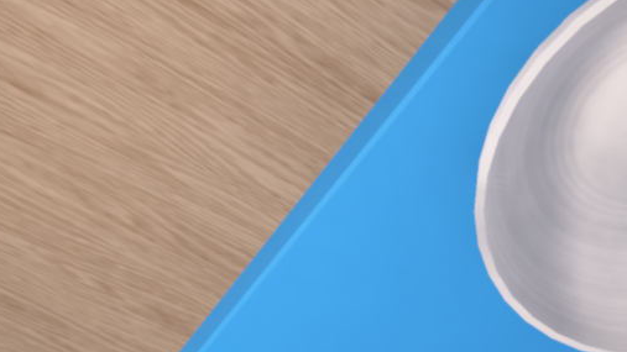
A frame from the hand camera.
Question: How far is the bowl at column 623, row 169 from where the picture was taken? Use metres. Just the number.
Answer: 0.234

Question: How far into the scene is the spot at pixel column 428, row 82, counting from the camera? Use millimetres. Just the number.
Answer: 222

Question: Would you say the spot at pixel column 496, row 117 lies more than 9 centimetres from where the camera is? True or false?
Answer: true

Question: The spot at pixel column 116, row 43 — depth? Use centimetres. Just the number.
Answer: 99.8

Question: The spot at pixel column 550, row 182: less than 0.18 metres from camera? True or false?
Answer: false

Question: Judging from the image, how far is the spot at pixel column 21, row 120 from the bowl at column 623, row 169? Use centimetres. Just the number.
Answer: 107.2

